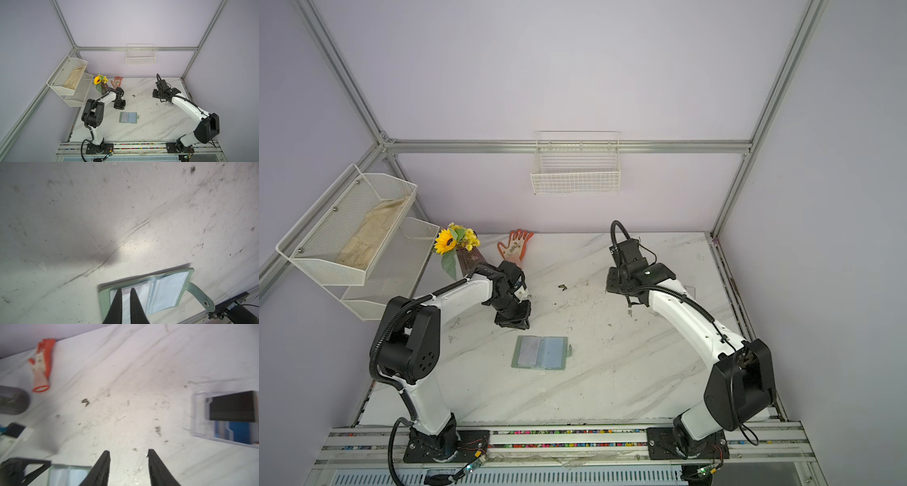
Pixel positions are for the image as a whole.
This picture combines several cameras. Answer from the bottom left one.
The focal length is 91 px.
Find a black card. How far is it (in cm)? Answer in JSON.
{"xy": [232, 406], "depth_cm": 18.6}
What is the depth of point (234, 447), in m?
0.218
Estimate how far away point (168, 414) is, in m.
0.259
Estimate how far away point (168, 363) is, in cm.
28.2
